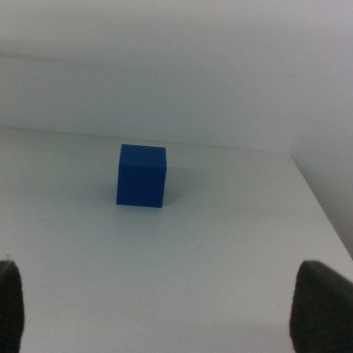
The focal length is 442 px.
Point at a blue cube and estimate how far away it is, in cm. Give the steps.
Pixel: (141, 175)
Edge pixels: (139, 206), (144, 146)
Size in pixels = √((144 - 139)² + (206 - 146)²) = 60 px
Real size ≈ 6.7 cm
Distance = focal length · real size / size in pixels = 442 · 6.7 / 60 = 49.4 cm
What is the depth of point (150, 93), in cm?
61.5
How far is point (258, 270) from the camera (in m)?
0.411
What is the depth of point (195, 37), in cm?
57.7
